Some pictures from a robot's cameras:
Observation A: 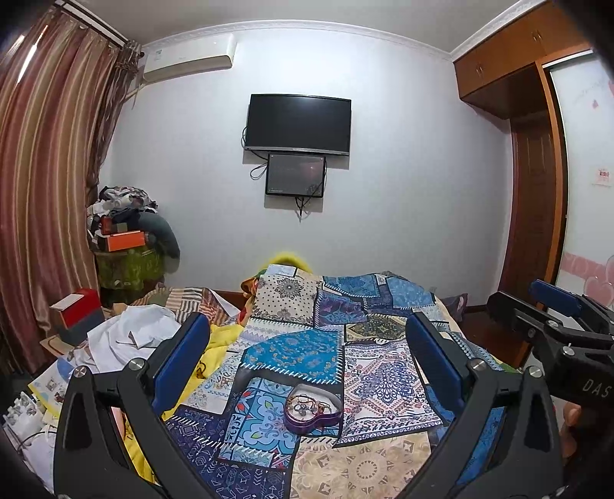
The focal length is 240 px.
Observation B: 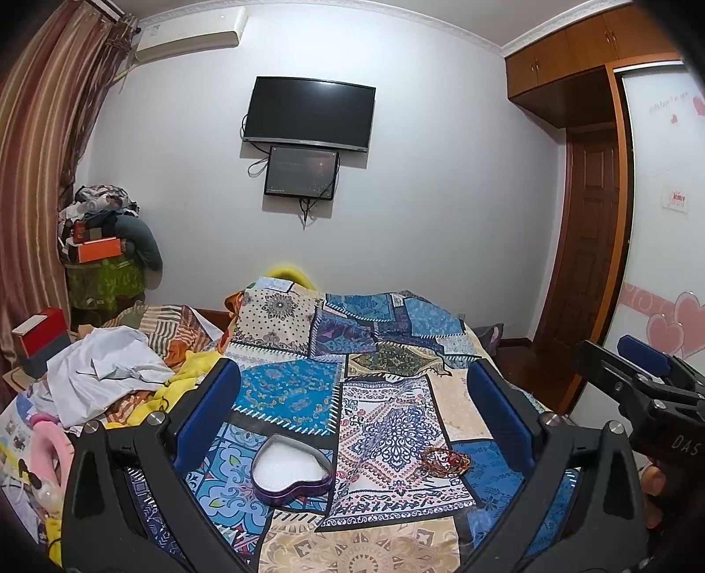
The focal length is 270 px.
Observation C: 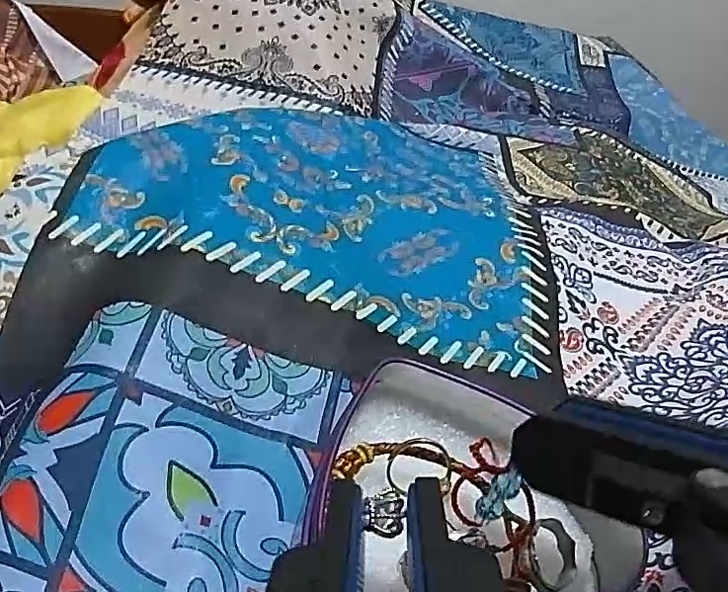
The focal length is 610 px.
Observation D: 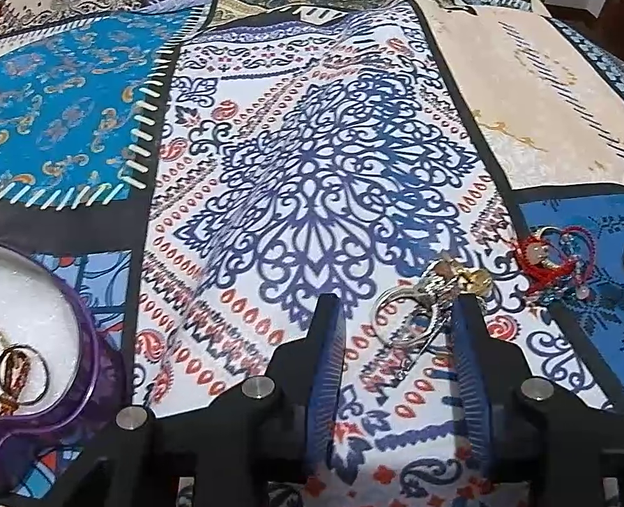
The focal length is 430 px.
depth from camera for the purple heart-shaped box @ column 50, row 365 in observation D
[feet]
0.4ft
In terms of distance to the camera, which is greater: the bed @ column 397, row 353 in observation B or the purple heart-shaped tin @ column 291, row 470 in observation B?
the bed
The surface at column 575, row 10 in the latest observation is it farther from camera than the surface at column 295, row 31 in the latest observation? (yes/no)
yes
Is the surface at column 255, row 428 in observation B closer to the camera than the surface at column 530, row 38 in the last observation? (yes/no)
no
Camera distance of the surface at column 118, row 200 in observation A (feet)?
4.1ft
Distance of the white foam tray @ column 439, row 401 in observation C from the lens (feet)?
0.6ft
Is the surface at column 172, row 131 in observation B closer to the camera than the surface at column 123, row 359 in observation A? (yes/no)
no
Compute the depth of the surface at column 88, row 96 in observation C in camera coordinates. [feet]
1.5ft
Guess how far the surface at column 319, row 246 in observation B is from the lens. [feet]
5.3ft
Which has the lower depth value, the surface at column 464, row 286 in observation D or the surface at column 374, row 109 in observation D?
the surface at column 464, row 286 in observation D
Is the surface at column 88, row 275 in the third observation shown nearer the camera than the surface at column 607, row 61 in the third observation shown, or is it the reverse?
the surface at column 88, row 275 in the third observation shown
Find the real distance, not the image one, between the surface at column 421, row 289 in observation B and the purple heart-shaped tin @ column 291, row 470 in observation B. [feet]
5.3ft
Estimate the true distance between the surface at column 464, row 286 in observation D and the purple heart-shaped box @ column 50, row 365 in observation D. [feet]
0.5ft
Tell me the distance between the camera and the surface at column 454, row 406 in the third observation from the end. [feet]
1.4ft
